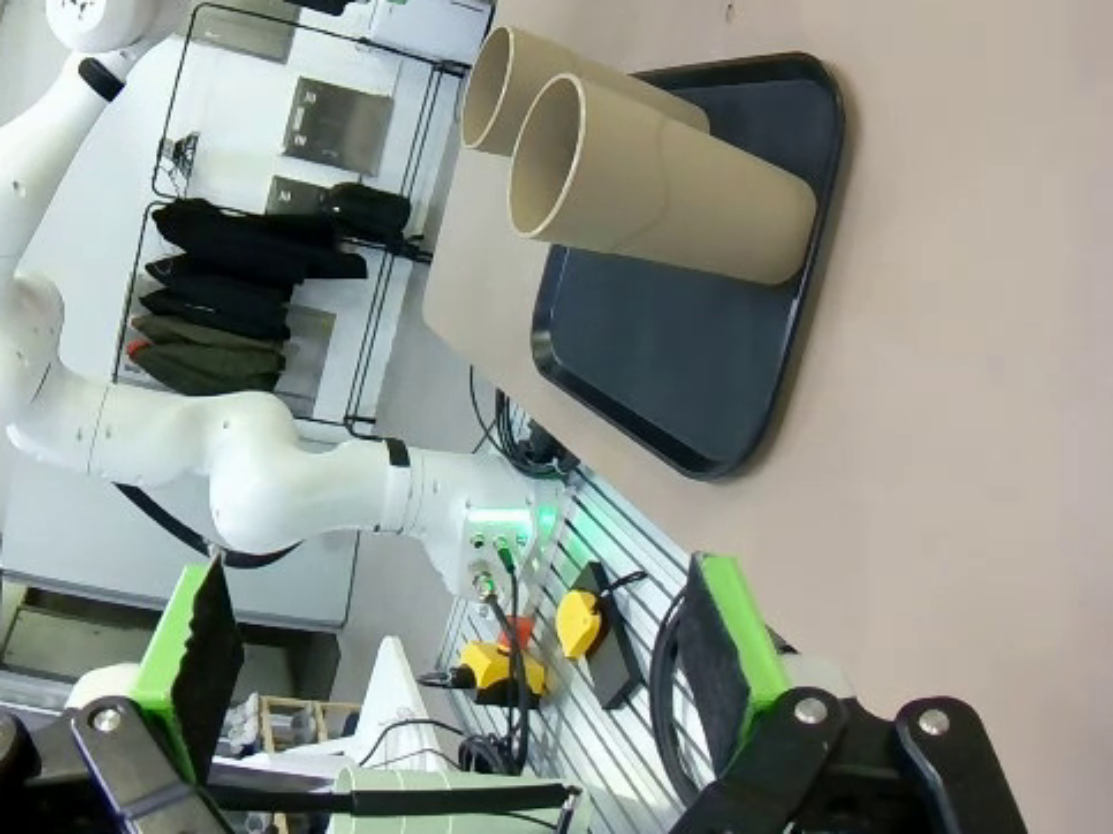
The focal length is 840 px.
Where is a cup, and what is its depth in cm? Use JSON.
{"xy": [621, 178], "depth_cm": 38.4}
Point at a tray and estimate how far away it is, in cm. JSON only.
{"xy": [676, 353], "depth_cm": 55.0}
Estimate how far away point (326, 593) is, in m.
4.542
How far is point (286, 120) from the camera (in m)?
4.159
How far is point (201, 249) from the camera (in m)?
3.832
